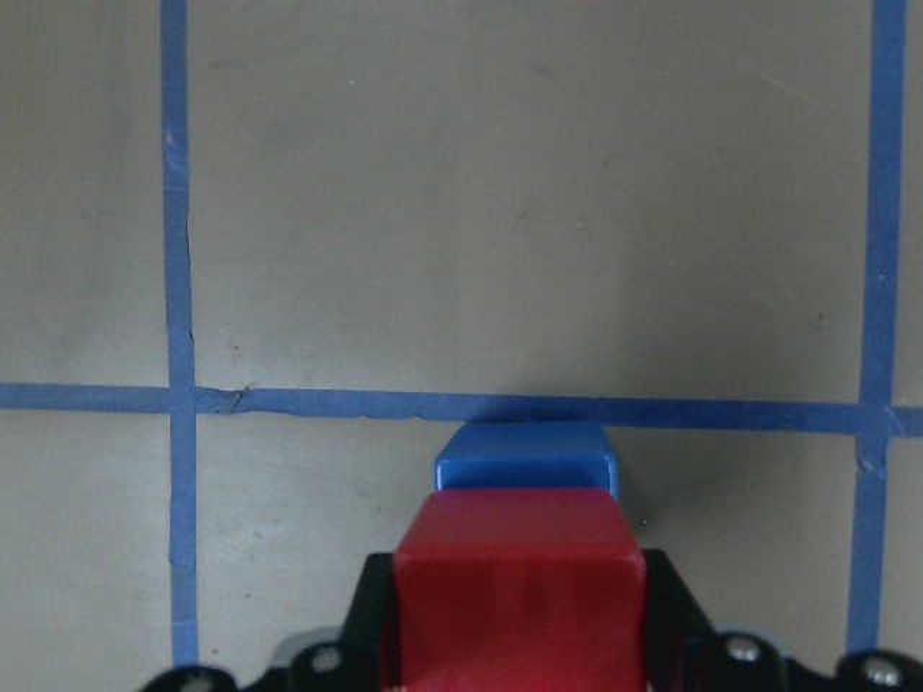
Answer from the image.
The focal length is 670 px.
What is the projected distance from the fingertips to the blue block seen at (527, 456) along the approach direction in centimetres? Answer in JSON. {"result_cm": 2.6}
Distance of the red block seen at (521, 577) from the lens in centimetres? Answer in JSON. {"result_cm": 14.0}
sideways + vertical offset from gripper axis to the red block seen at (521, 577)
I need it in centimetres. Answer in JSON. Positive means right and up. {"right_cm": 0.0, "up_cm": 1.2}
